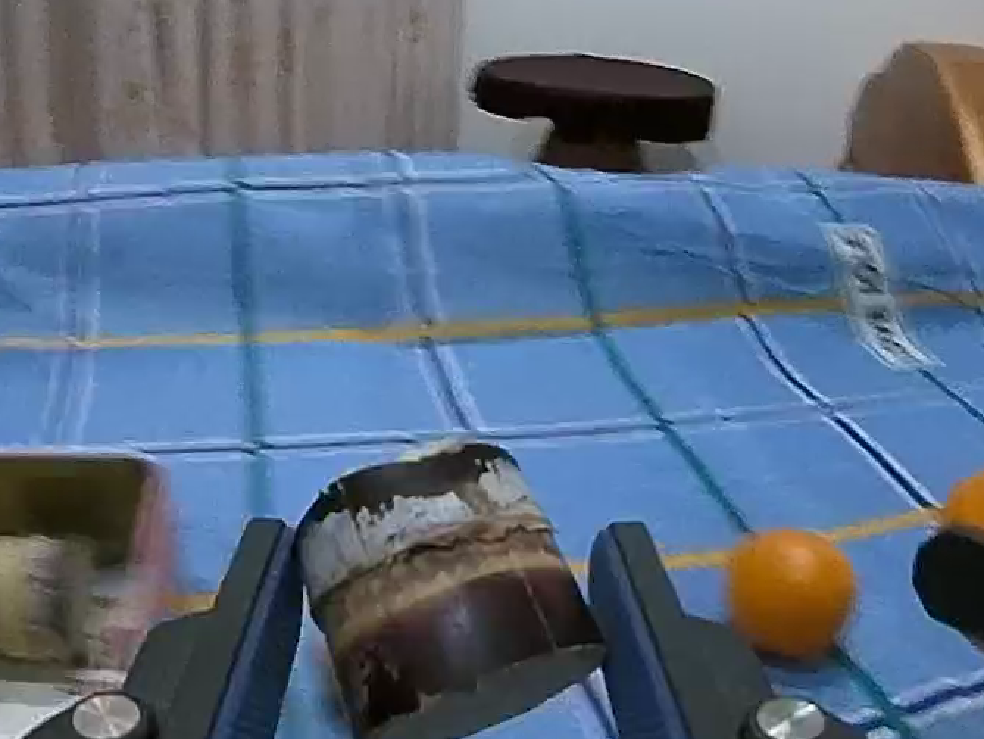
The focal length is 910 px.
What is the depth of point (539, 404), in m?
0.355
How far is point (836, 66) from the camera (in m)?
2.351
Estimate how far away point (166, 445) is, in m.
0.318
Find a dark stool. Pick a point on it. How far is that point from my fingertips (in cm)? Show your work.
Where the fingertips would meet: at (436, 549), depth ≈ 13.1 cm
Dark stool: at (605, 106), depth ≈ 205.2 cm
Ahead = object depth - fingertip depth = 205.2 - 13.1 = 192.1 cm
Right of the fingertips ≈ 39.1 cm
Down from the fingertips ≈ -51.8 cm
Total distance = √(ahead² + right² + down²) = √(192.1² + 39.1² + (-51.8)²) = 202.8 cm
